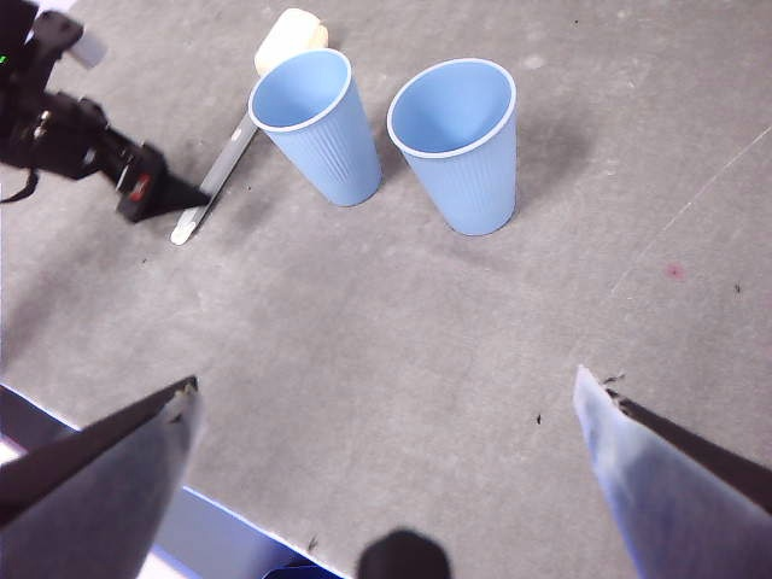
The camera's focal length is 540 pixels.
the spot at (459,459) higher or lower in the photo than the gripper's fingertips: lower
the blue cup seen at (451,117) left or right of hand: right
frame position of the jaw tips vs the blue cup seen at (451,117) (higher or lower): lower
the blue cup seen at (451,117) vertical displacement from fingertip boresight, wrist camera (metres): up: 0.045
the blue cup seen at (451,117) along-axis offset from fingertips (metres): 0.293
